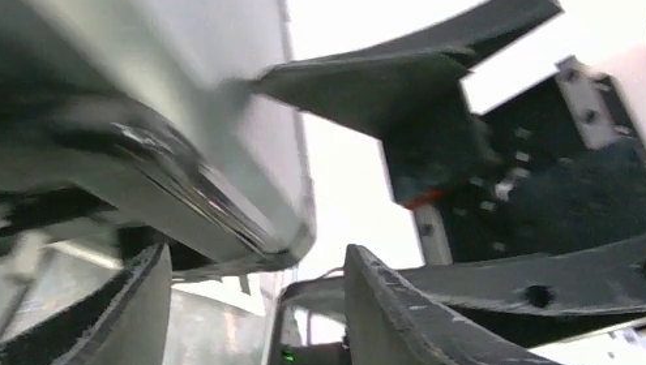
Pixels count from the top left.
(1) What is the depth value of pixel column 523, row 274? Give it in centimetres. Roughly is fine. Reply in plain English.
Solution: Maybe 19 cm.
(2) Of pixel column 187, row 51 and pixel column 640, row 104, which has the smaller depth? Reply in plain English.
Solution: Pretty sure it's pixel column 187, row 51.
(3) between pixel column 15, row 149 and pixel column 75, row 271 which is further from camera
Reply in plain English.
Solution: That's pixel column 75, row 271.
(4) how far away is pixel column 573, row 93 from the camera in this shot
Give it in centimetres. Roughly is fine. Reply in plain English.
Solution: About 23 cm from the camera.
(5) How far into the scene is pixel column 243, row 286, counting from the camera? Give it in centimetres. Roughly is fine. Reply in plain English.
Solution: That's 49 cm.
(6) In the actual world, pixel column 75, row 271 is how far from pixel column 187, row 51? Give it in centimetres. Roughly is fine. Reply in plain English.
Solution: approx 14 cm
